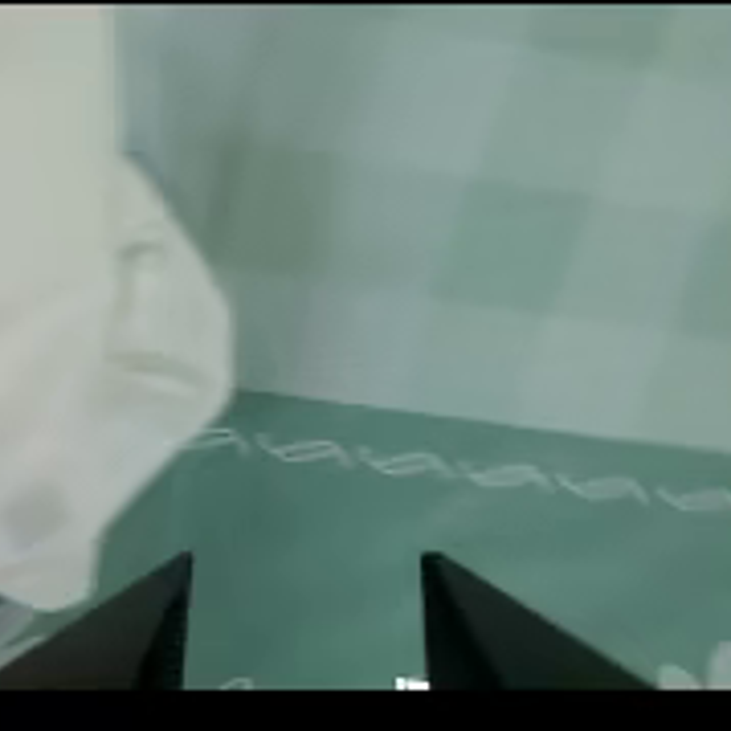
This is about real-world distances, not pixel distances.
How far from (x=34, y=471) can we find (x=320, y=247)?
12.9 centimetres

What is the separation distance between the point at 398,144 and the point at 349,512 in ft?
0.425

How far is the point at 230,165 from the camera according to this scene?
0.297m

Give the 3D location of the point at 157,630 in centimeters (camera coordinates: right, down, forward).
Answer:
(-3.5, 4.5, 15.5)

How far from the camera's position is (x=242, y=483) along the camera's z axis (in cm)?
33.1

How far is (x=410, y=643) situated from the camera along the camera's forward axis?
1.166 feet

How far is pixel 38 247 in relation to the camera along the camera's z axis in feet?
0.984

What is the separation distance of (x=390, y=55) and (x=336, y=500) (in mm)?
151

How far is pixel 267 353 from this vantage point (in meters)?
0.317

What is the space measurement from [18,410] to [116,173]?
8.9 cm

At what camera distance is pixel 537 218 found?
30.9 centimetres

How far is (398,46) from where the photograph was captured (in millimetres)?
289

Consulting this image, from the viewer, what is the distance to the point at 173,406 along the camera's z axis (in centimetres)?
32.0

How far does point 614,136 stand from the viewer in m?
0.303

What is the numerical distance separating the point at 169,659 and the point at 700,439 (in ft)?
0.757

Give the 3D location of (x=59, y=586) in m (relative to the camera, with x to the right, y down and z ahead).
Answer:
(-0.113, 0.082, 0.338)

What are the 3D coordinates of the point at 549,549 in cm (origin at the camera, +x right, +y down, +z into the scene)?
(6.7, 6.8, 34.7)

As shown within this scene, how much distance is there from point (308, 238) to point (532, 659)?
0.190 metres
